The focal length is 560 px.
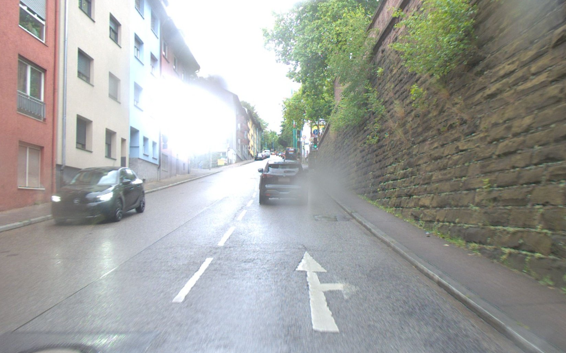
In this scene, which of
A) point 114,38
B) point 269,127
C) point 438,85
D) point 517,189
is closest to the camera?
point 517,189

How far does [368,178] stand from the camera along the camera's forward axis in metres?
22.2

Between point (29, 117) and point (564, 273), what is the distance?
57.6ft

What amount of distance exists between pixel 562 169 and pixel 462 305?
87.2 inches

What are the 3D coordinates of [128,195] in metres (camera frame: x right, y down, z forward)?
(-4.37, 0.51, 15.84)

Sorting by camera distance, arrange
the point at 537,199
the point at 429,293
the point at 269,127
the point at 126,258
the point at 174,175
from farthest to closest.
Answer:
the point at 174,175 → the point at 269,127 → the point at 126,258 → the point at 537,199 → the point at 429,293

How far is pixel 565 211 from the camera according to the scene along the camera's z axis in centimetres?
672

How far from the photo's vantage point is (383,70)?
23041mm

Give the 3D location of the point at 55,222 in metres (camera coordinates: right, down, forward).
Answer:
(-6.27, 1.21, 15.51)

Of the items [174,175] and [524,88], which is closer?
[524,88]

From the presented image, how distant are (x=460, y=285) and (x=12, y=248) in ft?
27.2

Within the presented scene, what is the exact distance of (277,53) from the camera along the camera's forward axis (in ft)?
165

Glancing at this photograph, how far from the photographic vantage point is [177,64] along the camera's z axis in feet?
152

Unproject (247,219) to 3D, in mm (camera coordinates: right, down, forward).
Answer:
(-964, 1142, 15395)

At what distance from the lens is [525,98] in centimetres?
849

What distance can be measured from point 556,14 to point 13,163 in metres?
16.2

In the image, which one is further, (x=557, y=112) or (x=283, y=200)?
(x=283, y=200)

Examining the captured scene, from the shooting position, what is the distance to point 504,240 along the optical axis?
8.39 metres

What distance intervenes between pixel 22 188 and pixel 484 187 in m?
15.1

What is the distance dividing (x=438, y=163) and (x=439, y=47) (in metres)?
2.80

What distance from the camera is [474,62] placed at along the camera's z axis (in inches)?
435

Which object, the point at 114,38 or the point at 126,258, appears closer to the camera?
the point at 126,258

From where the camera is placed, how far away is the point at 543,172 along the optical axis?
742 centimetres
